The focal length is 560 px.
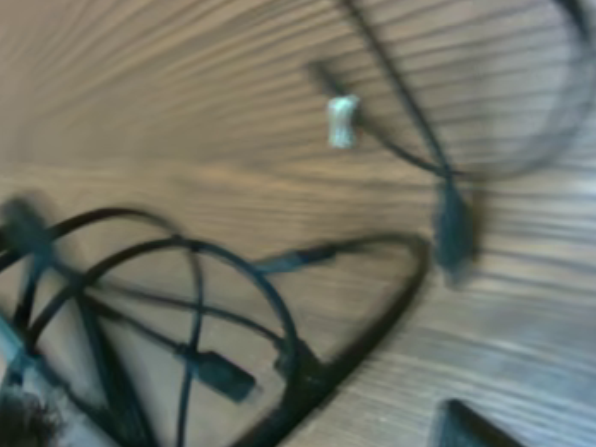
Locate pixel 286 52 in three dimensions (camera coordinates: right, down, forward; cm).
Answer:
(-0.6, -8.6, 27.9)

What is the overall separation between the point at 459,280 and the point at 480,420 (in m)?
0.156

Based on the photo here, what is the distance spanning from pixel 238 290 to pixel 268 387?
5.5 cm

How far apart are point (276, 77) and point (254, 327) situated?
0.439 feet

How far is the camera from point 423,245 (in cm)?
24.3

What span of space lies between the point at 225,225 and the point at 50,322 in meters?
0.214

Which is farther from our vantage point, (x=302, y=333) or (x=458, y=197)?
(x=302, y=333)

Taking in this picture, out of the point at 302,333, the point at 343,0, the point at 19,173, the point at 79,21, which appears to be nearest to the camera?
the point at 343,0

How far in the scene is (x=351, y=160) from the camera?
26.2 centimetres

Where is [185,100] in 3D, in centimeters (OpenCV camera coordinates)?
(-6.7, -7.3, 32.4)

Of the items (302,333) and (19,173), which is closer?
(302,333)

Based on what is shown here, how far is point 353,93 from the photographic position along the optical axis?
25.9 cm

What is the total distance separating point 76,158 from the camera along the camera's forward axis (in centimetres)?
39.7

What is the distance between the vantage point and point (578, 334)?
211 mm

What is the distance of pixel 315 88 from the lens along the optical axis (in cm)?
27.1

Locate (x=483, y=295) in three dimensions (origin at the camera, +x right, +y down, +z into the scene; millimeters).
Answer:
(74, 29, 230)

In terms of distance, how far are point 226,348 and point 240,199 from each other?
0.086 meters

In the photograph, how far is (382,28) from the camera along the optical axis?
0.248 m

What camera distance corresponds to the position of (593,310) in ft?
0.681

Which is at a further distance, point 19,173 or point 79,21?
point 19,173

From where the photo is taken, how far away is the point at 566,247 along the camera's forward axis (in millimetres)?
211

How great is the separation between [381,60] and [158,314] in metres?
0.209

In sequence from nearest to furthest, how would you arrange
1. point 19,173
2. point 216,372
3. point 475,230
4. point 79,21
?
point 475,230
point 216,372
point 79,21
point 19,173
